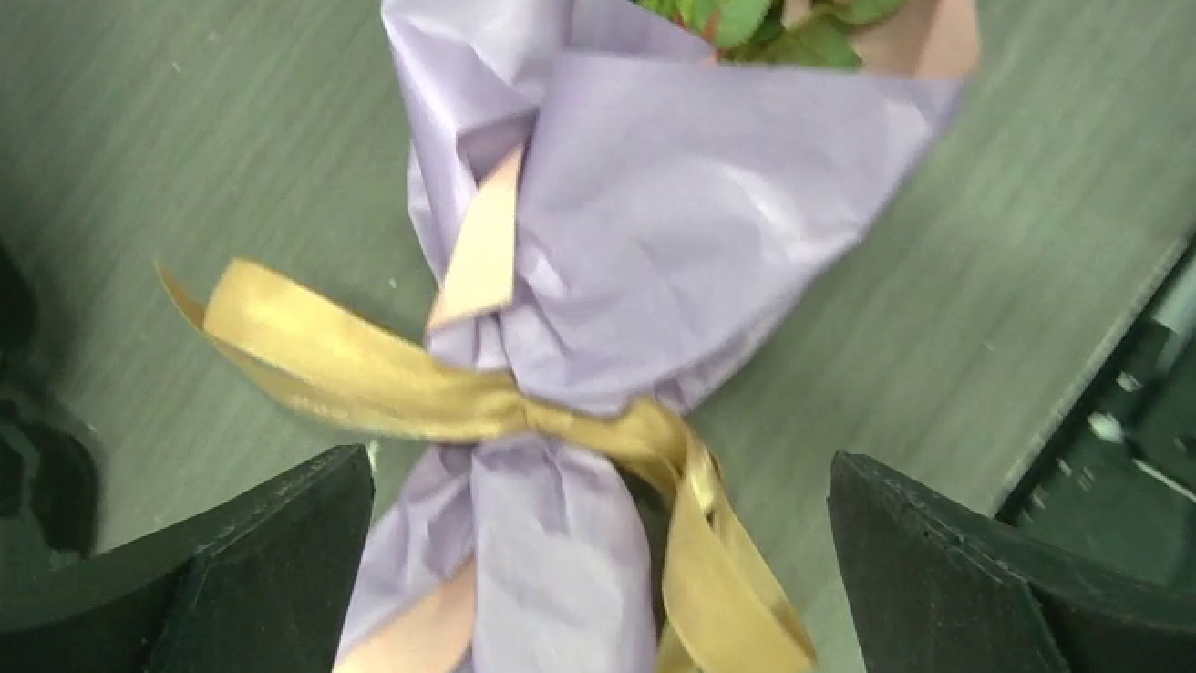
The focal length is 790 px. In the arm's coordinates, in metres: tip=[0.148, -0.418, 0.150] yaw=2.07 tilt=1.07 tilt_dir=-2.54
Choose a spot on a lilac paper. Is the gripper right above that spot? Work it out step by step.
Lilac paper: at (715, 172)
Going straight down, the gripper lands at: (654, 491)
Gap right in the picture ~ 0.023 m
Gap up in the picture ~ 0.073 m
Picture right, in the arm's axes = (cos(yaw), sin(yaw)) = (cos(2.07), sin(2.07)) = (-0.479, 0.878)
Picture up, in the arm's axes = (-sin(yaw), cos(yaw)) = (-0.878, -0.479)
Move = gap right * picture right + gap up * picture up = 0.023 * (-0.479, 0.878) + 0.073 * (-0.878, -0.479) = (-0.075, -0.015) m
Target = tip + move = (0.148, -0.418) + (-0.075, -0.015) = (0.073, -0.433) m
Length of the move = sqrt((-0.075)**2 + (-0.015)**2) = 0.076 m
Lined up (within 0.02 m)? 0.076 >= 0.02, so no
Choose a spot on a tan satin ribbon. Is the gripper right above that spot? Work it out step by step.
Tan satin ribbon: at (345, 371)
Going straight down, the gripper lands at: (654, 491)
Gap right in the picture ~ -0.091 m
Gap up in the picture ~ 0.036 m
Picture right, in the arm's axes = (cos(yaw), sin(yaw)) = (cos(2.07), sin(2.07)) = (-0.479, 0.878)
Picture up, in the arm's axes = (-sin(yaw), cos(yaw)) = (-0.878, -0.479)
Move = gap right * picture right + gap up * picture up = -0.091 * (-0.479, 0.878) + 0.036 * (-0.878, -0.479) = (0.012, -0.097) m
Target = tip + move = (0.148, -0.418) + (0.012, -0.097) = (0.160, -0.515) m
Length of the move = sqrt(0.012**2 + (-0.097)**2) = 0.098 m
Lined up (within 0.02 m)? 0.098 >= 0.02, so no
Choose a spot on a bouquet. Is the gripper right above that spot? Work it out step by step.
Bouquet: at (682, 90)
Going straight down, the gripper lands at: (654, 491)
Gap right in the picture ~ 0.017 m
Gap up in the picture ~ 0.088 m
Picture right, in the arm's axes = (cos(yaw), sin(yaw)) = (cos(2.07), sin(2.07)) = (-0.479, 0.878)
Picture up, in the arm's axes = (-sin(yaw), cos(yaw)) = (-0.878, -0.479)
Move = gap right * picture right + gap up * picture up = 0.017 * (-0.479, 0.878) + 0.088 * (-0.878, -0.479) = (-0.085, -0.027) m
Target = tip + move = (0.148, -0.418) + (-0.085, -0.027) = (0.063, -0.445) m
Length of the move = sqrt((-0.085)**2 + (-0.027)**2) = 0.089 m
Lined up (within 0.02 m)? 0.089 >= 0.02, so no
